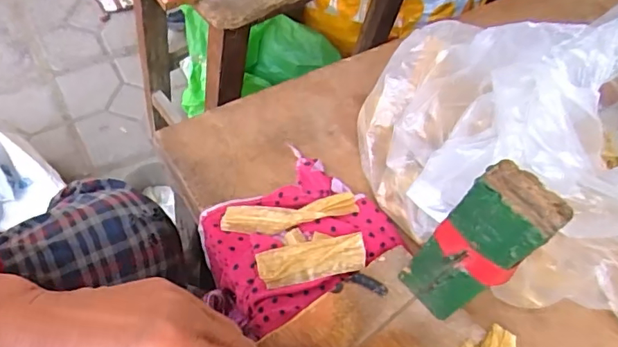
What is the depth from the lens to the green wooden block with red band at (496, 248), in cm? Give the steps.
Opposite edges: (420, 302), (541, 182)
True span across the view ≈ 9.0 cm
Apparent span = sqrt((541 - 420)^2 + (302 - 182)^2) = 170 px
Focal length ≈ 520 px
Distance = focal length * true span / apparent span = 520 * 9.0 / 170 = 27.5 cm
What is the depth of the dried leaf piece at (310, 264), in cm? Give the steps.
Opposite edges: (257, 271), (365, 246)
True span across the view ≈ 7.2 cm
Apparent span = sqrt((365 - 257)^2 + (271 - 246)^2) = 111 px
Distance = focal length * true span / apparent span = 520 * 7.2 / 111 = 33.7 cm
